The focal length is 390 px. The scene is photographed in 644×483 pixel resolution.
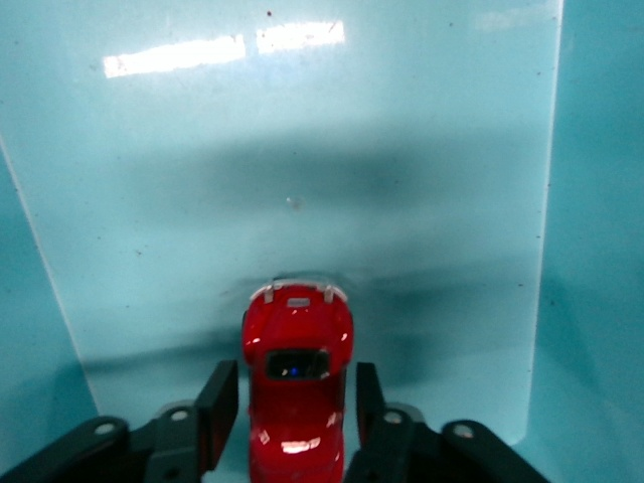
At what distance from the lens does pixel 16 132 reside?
0.148 meters

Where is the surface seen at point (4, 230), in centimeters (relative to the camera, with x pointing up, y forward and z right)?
(0.5, 14.7, -12.2)

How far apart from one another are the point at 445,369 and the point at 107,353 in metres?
0.165

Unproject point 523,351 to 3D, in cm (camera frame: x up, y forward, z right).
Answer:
(-5.6, 19.8, 10.2)

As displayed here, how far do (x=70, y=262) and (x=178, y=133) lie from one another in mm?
74

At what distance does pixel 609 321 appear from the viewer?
0.144m

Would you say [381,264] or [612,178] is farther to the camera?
[381,264]

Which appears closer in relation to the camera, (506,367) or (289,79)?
(289,79)

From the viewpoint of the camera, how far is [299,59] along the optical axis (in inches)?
5.84

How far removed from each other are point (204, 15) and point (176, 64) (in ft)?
0.067

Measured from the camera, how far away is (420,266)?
7.06 inches

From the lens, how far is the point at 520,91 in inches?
6.22

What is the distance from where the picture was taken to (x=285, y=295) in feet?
0.504

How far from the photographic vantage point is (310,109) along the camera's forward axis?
0.154m

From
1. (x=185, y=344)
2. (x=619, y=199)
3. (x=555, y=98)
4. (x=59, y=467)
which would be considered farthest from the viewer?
(x=185, y=344)

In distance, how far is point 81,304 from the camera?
0.172 meters

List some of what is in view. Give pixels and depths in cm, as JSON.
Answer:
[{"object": "beetle", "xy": [296, 386], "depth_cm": 14.3}]

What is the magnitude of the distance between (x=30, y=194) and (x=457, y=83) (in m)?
0.178
